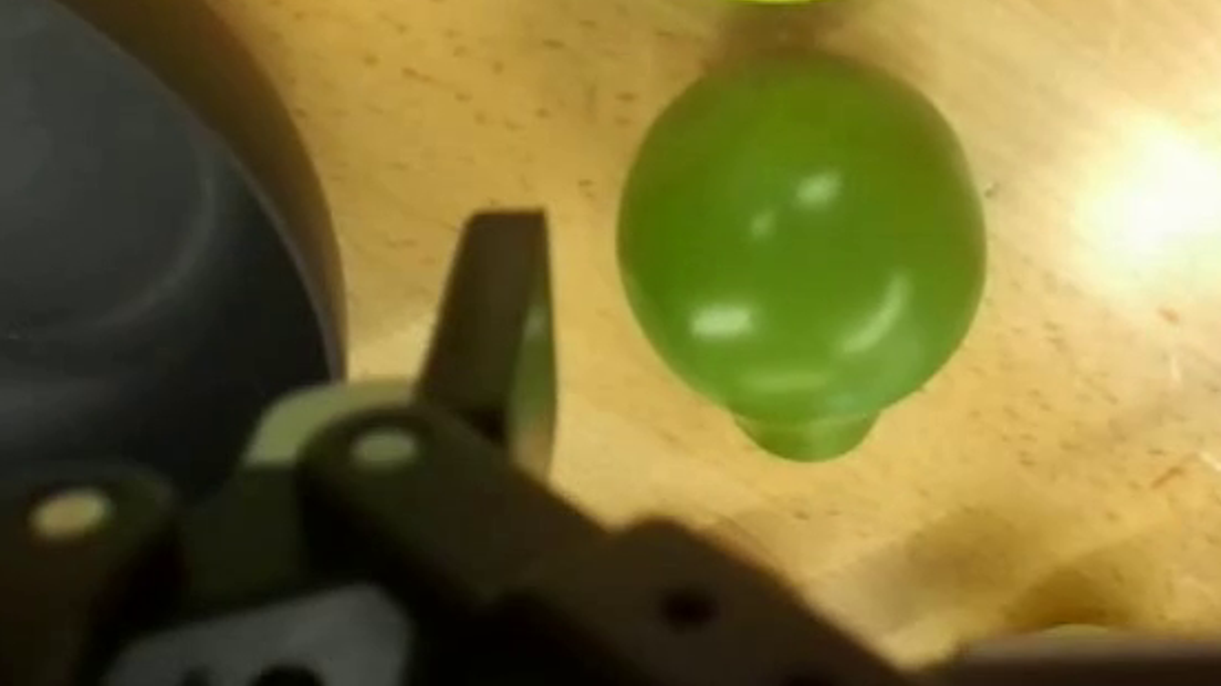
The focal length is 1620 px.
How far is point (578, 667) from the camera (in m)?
0.088
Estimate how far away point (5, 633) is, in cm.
9.4
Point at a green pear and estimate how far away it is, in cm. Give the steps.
Position in the image: (804, 237)
Endpoints: (669, 106), (935, 372)
Size in the image = √((935 - 669)² + (372 - 106)²) = 376 px
True size ≈ 6.2 cm
Depth = focal length · true size / size in the image = 1620 · 6.2 / 376 = 26.7 cm
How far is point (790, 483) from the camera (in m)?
0.356
